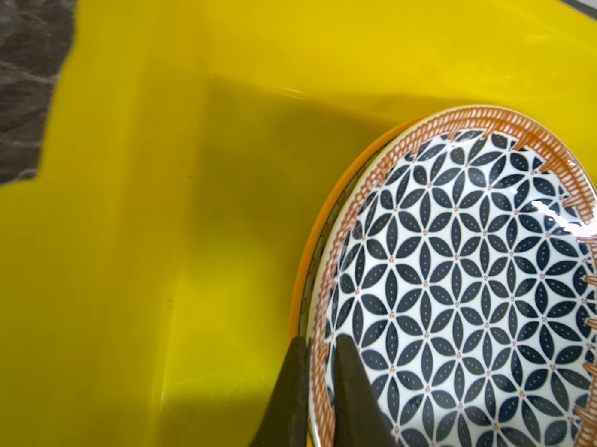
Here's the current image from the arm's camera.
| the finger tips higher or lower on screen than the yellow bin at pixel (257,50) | lower |
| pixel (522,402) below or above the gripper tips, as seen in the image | below |
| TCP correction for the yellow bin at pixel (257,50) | left by 2.5 centimetres and up by 8.2 centimetres |
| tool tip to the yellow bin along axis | 7.1 centimetres |
